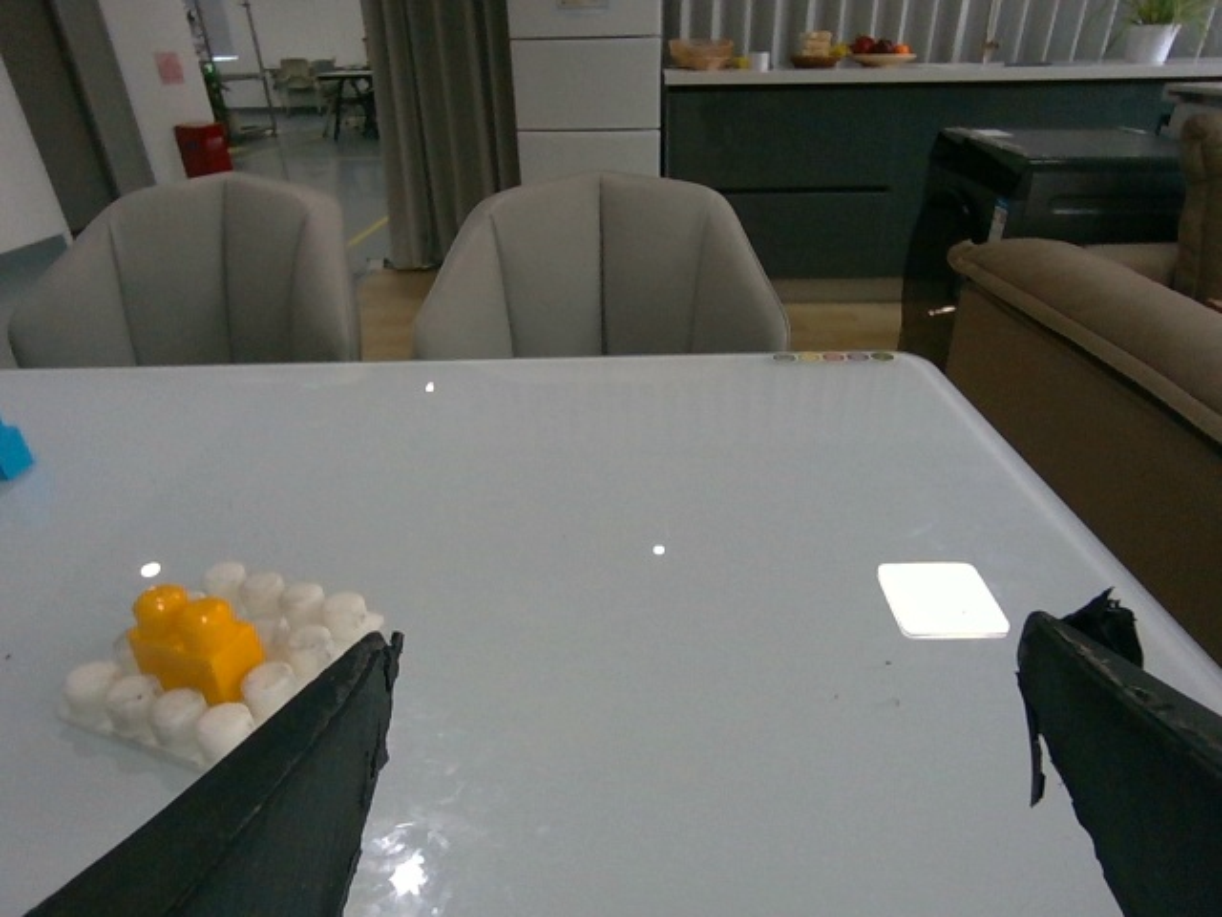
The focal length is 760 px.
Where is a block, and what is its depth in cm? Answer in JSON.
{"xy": [189, 640], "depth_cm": 39.5}
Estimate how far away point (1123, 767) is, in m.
0.081
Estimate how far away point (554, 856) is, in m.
0.354
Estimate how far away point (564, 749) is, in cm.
40.7
